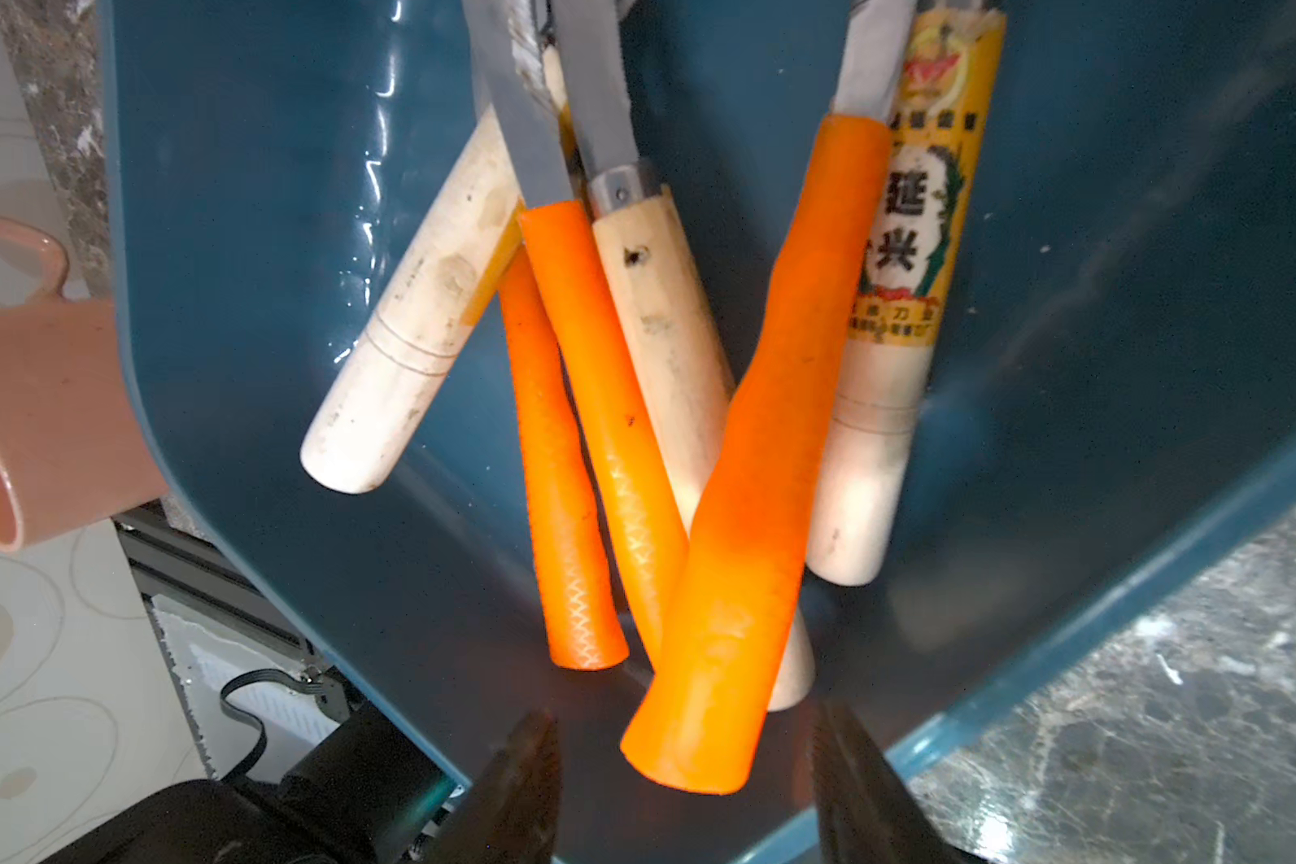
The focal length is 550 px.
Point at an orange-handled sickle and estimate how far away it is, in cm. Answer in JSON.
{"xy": [691, 737], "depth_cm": 12.6}
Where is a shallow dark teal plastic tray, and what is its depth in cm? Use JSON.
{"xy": [1211, 286], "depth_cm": 10.1}
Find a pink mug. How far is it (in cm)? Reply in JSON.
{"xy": [50, 394], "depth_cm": 20.8}
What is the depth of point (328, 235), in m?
0.201
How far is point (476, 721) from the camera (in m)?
0.188
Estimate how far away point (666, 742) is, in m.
0.128
